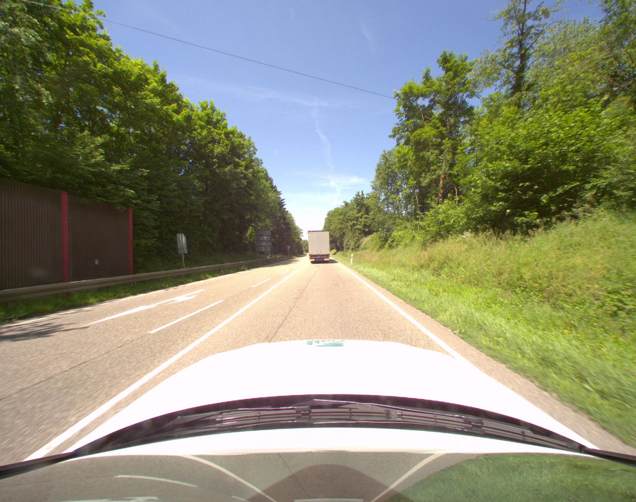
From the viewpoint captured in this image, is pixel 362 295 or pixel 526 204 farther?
pixel 526 204

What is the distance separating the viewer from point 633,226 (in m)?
5.64

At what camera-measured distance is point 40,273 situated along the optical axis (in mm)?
8602

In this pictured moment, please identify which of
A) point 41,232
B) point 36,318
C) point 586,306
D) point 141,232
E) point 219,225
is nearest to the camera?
point 586,306

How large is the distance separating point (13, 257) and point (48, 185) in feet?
10.2

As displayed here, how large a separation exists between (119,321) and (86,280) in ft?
23.1

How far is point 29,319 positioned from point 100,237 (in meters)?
5.74

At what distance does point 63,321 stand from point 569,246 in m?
12.6

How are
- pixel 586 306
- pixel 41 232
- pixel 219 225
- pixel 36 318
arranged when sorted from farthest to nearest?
pixel 219 225 → pixel 41 232 → pixel 36 318 → pixel 586 306

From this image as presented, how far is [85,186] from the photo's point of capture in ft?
33.9

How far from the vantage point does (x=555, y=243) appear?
6204 millimetres

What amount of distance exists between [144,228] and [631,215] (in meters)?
19.5

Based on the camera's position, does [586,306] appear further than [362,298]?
No

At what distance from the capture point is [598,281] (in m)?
4.61

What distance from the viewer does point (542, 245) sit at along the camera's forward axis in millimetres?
6810

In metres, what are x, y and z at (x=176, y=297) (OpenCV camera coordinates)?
(-5.22, 1.70, 8.48)

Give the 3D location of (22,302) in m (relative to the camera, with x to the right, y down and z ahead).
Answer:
(-8.76, 1.52, 6.94)

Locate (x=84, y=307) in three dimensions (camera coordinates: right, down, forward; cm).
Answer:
(-739, 177, 739)

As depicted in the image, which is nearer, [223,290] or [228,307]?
[228,307]

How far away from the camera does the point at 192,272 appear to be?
14.7 m

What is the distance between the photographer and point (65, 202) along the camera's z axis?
370 inches

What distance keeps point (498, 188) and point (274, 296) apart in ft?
30.5

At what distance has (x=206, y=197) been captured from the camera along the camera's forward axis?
22.8m
